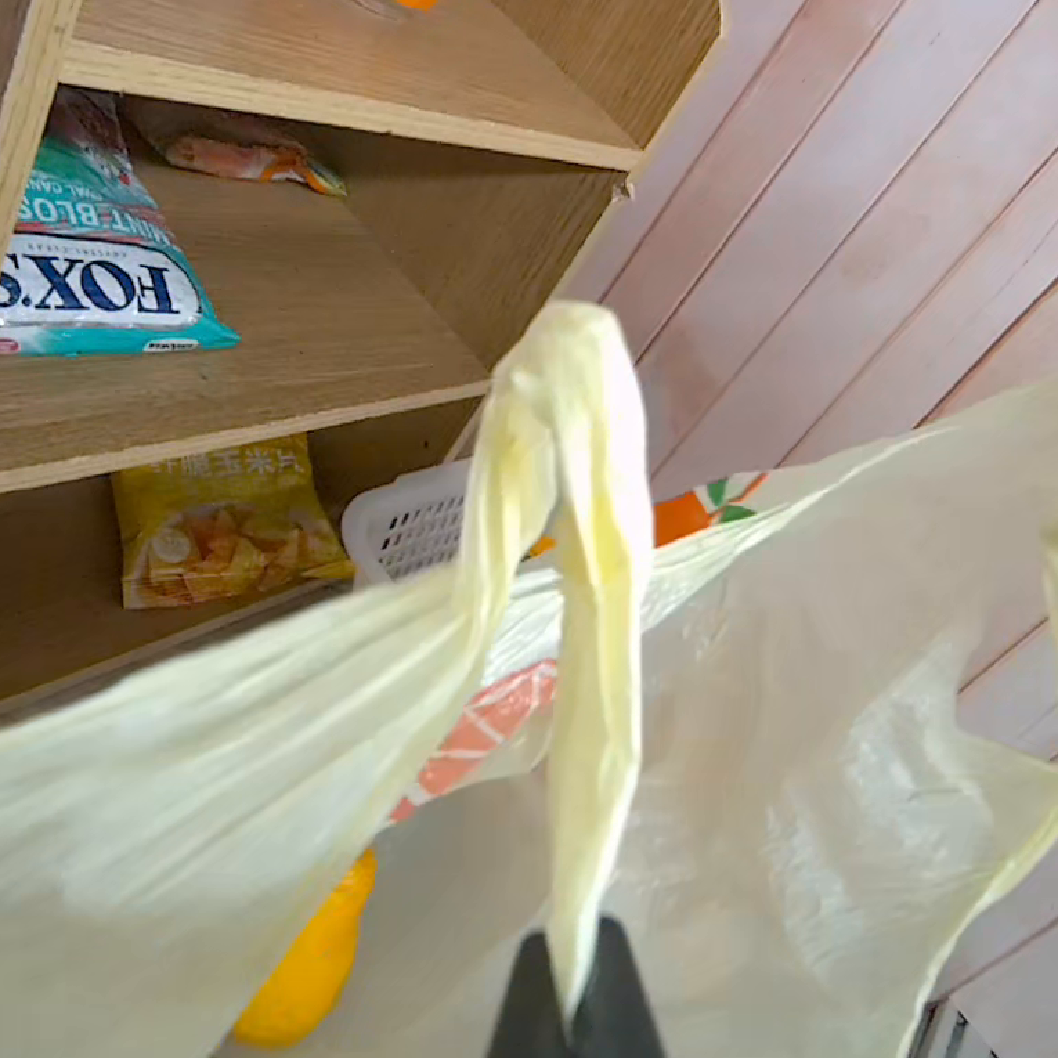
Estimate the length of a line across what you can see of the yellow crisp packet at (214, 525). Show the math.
True size ≈ 11.4 cm
Opposite edges: (123, 542), (322, 507)
Size in the image = √((322 - 123)² + (542 - 507)²) = 202 px
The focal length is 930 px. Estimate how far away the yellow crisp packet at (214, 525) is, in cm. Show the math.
Distance from the camera = focal length × true size / size in the image = 930 × 11.4 / 202 = 52.5 cm
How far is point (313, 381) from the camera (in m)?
0.448
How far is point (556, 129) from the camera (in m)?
0.412
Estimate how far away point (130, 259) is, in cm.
37.5
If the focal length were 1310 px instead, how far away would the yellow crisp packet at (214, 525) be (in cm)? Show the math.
Distance from the camera = focal length × true size / size in the image = 1310 × 11.4 / 202 = 73.9 cm
